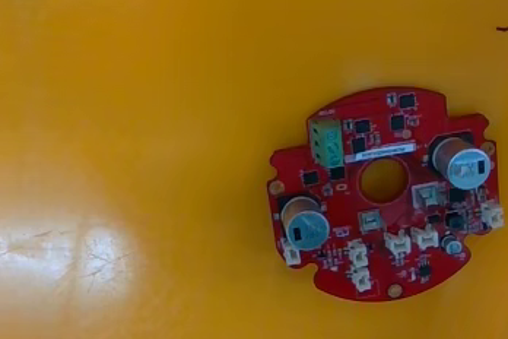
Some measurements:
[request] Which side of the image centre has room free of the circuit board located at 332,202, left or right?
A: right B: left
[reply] B
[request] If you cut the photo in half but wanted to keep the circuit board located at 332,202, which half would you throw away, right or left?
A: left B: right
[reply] A
